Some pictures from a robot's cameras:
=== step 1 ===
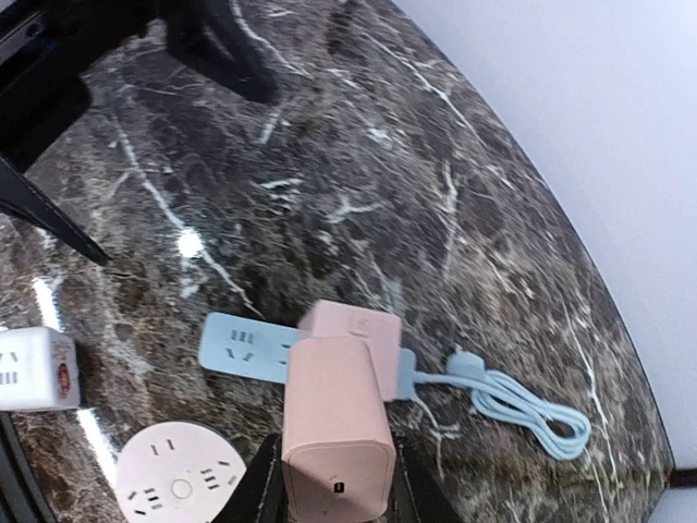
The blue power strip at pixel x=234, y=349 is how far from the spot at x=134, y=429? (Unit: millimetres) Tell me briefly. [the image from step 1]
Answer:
Around 107 mm.
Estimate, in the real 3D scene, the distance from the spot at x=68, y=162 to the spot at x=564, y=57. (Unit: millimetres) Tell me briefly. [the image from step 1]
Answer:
About 640 mm.
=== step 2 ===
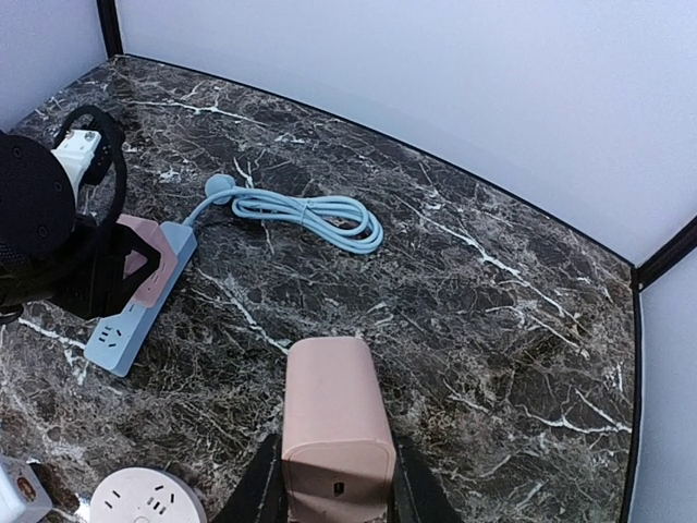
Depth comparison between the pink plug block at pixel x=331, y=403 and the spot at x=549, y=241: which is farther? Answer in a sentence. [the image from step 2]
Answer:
The spot at x=549, y=241 is further.
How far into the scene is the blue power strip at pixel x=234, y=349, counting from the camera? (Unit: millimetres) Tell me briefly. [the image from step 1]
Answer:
Estimated at 265 mm.
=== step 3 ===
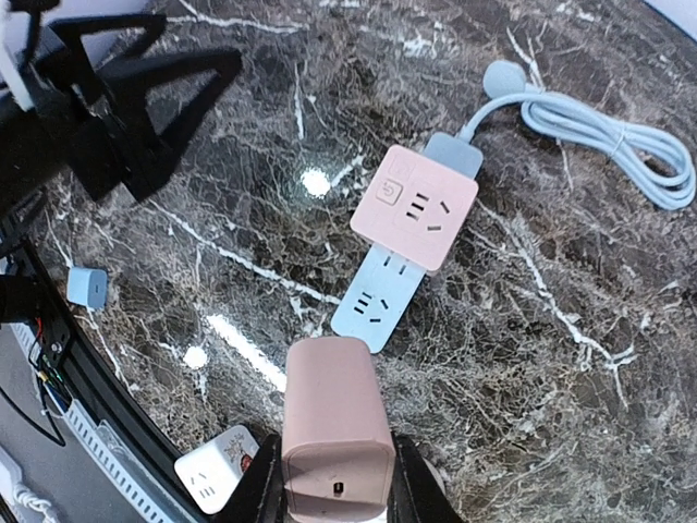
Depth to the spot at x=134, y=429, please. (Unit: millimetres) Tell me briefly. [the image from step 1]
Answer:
Maybe 241 mm.
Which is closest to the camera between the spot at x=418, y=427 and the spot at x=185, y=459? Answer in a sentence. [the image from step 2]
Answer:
The spot at x=185, y=459 is closer.
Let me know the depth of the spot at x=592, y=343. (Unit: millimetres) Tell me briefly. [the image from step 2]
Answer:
Approximately 413 mm.
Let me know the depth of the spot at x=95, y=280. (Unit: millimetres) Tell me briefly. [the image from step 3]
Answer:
Roughly 347 mm from the viewpoint.
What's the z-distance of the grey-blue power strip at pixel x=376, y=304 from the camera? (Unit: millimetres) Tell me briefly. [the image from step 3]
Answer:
About 270 mm from the camera.
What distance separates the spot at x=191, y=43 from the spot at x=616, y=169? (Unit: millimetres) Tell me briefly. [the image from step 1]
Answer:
About 539 mm, straight-line.
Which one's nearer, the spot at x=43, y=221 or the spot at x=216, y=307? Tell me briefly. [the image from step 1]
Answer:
The spot at x=43, y=221, I think.
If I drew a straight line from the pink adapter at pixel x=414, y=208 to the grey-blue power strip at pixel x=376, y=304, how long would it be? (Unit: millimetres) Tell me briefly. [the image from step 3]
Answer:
Around 87 mm, point to point.
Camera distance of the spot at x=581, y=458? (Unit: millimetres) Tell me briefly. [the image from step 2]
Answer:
Around 325 mm.
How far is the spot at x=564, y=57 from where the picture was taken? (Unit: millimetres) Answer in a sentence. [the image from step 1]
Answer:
The spot at x=564, y=57 sits about 415 mm away.
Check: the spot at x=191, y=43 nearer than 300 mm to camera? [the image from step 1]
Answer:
yes
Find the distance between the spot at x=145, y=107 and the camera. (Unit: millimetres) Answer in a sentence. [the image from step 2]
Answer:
It's about 535 mm away.
